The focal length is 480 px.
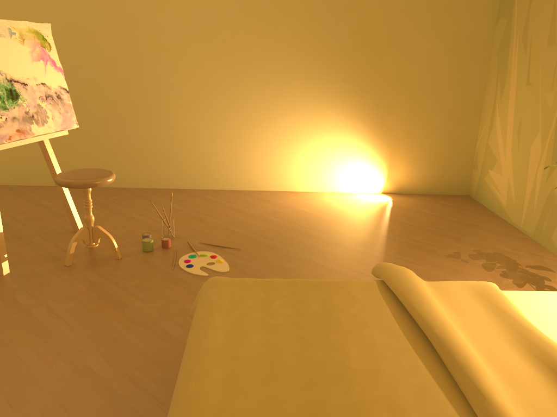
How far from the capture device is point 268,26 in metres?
4.30

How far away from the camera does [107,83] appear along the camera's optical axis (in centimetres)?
440

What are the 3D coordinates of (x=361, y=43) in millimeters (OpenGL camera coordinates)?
(757, 1497, -4373)

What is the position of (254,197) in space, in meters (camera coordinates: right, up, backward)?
(-0.23, 0.10, -4.52)

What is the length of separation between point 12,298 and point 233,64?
2.74m

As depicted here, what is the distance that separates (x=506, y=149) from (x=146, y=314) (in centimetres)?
329

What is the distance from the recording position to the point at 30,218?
12.4 ft

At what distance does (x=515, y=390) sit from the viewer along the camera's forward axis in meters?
1.35

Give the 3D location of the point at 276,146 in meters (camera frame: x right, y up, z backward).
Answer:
(-0.02, 0.60, -4.63)

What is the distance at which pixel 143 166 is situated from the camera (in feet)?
15.3

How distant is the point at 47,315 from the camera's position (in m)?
2.43

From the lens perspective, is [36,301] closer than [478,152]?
Yes

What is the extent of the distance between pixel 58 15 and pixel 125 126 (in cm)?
108

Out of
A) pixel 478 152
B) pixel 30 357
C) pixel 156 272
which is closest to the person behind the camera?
pixel 30 357

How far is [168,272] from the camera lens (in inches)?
116

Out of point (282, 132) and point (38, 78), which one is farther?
point (282, 132)

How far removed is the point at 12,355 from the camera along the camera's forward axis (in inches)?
82.9

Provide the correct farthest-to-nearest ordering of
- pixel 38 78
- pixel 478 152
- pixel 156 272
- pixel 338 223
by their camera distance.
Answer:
1. pixel 478 152
2. pixel 338 223
3. pixel 38 78
4. pixel 156 272

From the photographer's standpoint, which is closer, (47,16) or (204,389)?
(204,389)

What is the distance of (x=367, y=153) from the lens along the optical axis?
469cm

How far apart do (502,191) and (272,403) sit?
11.8ft

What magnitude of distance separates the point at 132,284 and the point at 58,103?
4.75ft

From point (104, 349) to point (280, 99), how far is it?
9.73 feet
